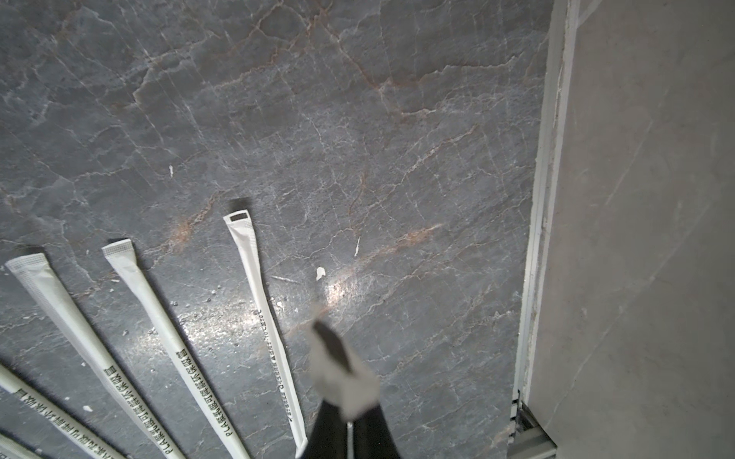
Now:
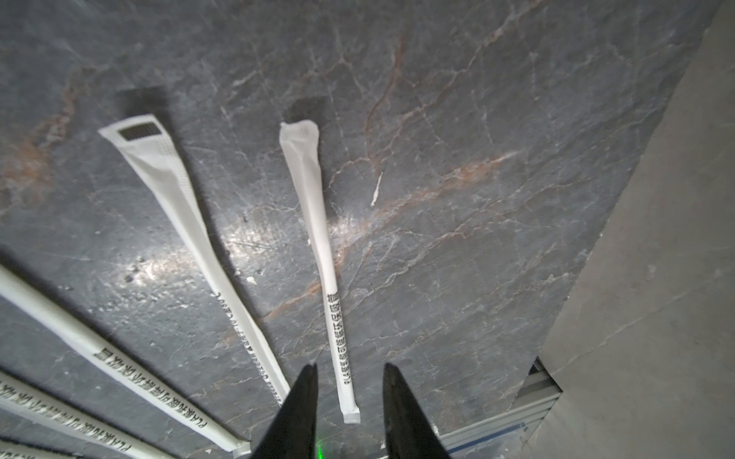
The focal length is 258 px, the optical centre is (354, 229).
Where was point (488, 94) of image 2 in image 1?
[415, 194]
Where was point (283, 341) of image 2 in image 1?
[296, 357]
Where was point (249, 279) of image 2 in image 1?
[279, 303]
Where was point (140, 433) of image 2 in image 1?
[180, 439]
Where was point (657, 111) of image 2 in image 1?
[527, 199]
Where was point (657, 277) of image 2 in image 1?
[588, 316]
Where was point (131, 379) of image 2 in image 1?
[193, 377]
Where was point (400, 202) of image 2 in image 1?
[372, 254]
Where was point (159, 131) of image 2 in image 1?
[246, 217]
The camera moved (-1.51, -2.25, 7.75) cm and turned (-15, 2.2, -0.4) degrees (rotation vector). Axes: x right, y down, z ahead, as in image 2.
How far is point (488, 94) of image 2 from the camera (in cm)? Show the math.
Same point in image 1: (415, 194)
Lens distortion: small, but non-square pixels can throw off triangulation
Depth by eye ≈ 10.4 cm
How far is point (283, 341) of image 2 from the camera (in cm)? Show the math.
Same point in image 1: (296, 357)
Lens distortion: small, but non-square pixels can throw off triangulation
Depth by eye ≈ 15.4 cm
